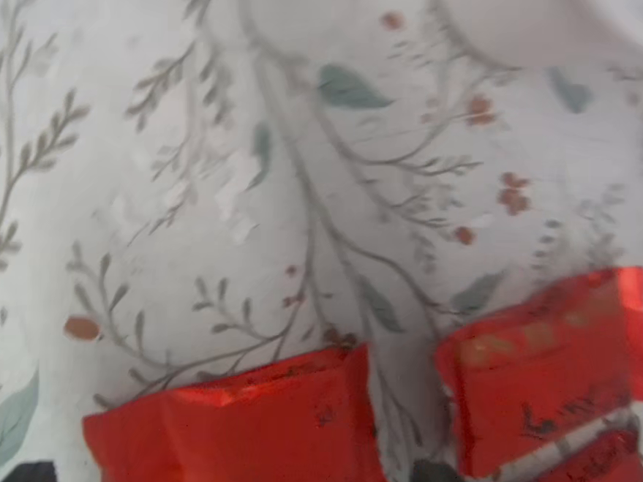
> Please give distance of the tea bag at x=219, y=438 from the surface at x=120, y=240. Use centimeters. Reply in plain English.
The 3D distance between the tea bag at x=219, y=438 and the surface at x=120, y=240 comes to 6.6 centimetres.
> What's the z-distance of the tea bag at x=219, y=438 from the camera, in centimeters? Reply in plain English.
From the viewpoint of this photo, the tea bag at x=219, y=438 is 15.4 centimetres away.
> what depth is the surface at x=72, y=325 at
Use centimeters. Reply in plain English.
Measured from the camera, the surface at x=72, y=325 is 14.4 centimetres away.
> What distance is the surface at x=185, y=97 from the camera at, in centimeters? Reply in plain English.
The z-distance from the camera to the surface at x=185, y=97 is 15.4 centimetres.
> How much is the distance from the surface at x=185, y=97 to the surface at x=138, y=260, in centimeters? Reply in plain English.
The vector from the surface at x=185, y=97 to the surface at x=138, y=260 has a length of 5.2 centimetres.
> distance from camera to the surface at x=486, y=273, in centimeters? Reply in plain English.
The surface at x=486, y=273 lies at roughly 21.7 centimetres from the camera.
> Let me check the distance from the surface at x=459, y=280 to the surface at x=72, y=325. Use centimeters. Reply in plain English.
Measured point to point, the surface at x=459, y=280 and the surface at x=72, y=325 are 14.7 centimetres apart.
> What's the depth to the surface at x=120, y=240, in centimeters? Reply in plain English.
The photo places the surface at x=120, y=240 at a depth of 14.8 centimetres.
